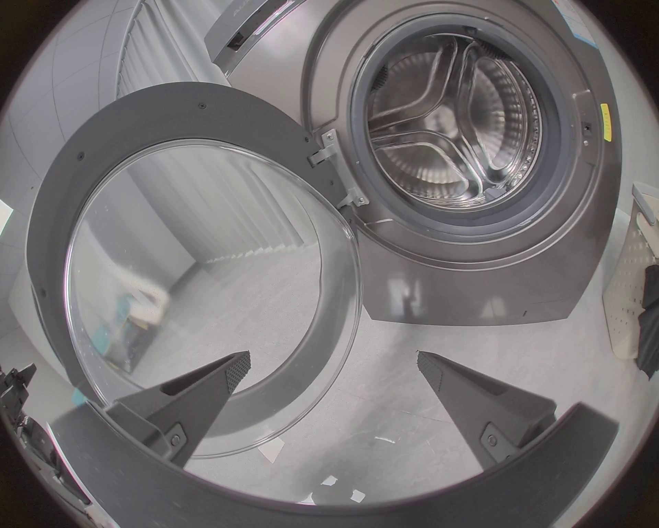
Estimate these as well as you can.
**Guess how far the surface at (432, 293) is from the lens. No need to be exact. Spell it out.**
Thirty-seven centimetres.

**Guess how far the surface at (243, 235) is from the lens. No need to be exact. Spell it out.**
One hundred fifty-eight centimetres.

**Guess how far the surface at (404, 372) is from the lens. No need to be exact. Spell it out.**
Forty-one centimetres.

**Guess how far the surface at (284, 106) is from the lens. No need to be exact. Spell it out.**
Twenty-one centimetres.

**Guess how far the surface at (418, 248) is from the lens. No need to be exact. Spell it out.**
Thirty-one centimetres.

**Guess how far the surface at (174, 250) is from the lens. No need to be exact. Spell it out.**
Two hundred fifty-three centimetres.

**How far back from the lens is the surface at (247, 228)? No need to be exact. Spell it out.**
One hundred forty-seven centimetres.

**Report the point-to-point distance between the surface at (404, 372) and the surface at (418, 248). No need to be exact. Spell it out.**
Thirty-four centimetres.

